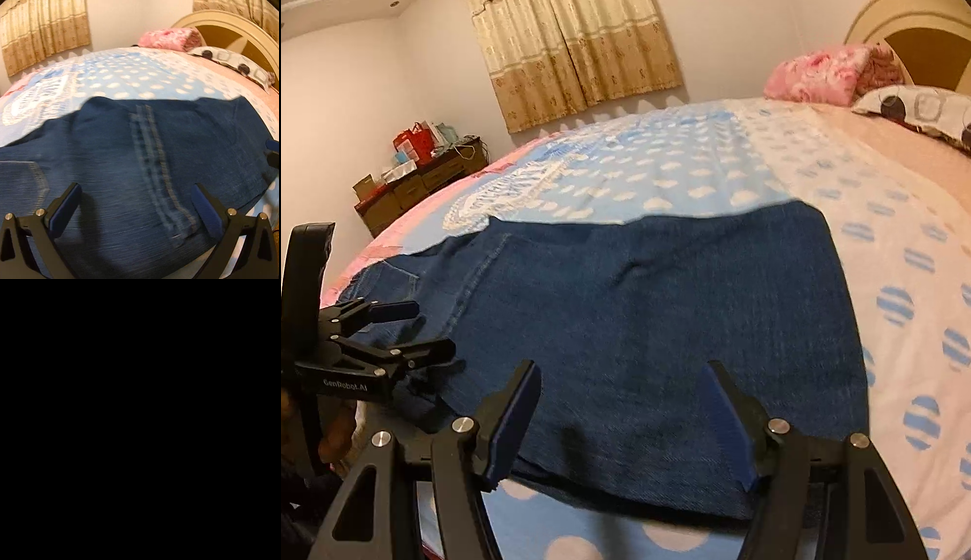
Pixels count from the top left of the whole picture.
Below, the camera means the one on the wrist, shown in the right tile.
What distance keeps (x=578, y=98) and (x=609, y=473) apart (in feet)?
7.894

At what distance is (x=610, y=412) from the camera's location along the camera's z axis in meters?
0.125

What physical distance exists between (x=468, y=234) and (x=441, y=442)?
1.085 feet

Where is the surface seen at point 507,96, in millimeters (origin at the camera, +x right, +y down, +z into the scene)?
(-981, -1552, 2019)

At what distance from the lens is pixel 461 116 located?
2216 mm

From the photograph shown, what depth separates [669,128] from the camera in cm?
68.7

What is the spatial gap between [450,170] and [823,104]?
250.1 centimetres

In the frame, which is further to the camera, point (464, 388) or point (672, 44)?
point (672, 44)

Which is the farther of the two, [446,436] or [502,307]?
[502,307]

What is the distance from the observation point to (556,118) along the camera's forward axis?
2106mm

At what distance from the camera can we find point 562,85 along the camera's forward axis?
1.923 meters

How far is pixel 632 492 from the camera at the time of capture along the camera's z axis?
0.095 m

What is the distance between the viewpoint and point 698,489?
8.9cm

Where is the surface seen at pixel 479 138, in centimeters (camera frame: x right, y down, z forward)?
(-133.6, -132.3, 230.1)

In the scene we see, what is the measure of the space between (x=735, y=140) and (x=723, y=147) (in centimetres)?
5.3

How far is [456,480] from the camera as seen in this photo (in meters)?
0.047

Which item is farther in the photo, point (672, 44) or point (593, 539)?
point (672, 44)
